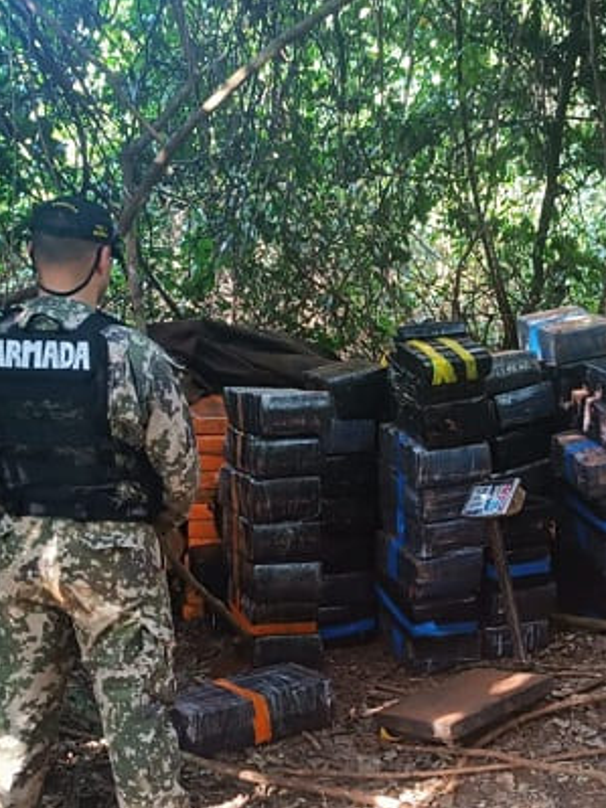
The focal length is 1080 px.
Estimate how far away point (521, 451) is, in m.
5.434
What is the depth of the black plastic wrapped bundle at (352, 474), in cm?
556.6
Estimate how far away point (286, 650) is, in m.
5.293
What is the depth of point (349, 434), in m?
5.539
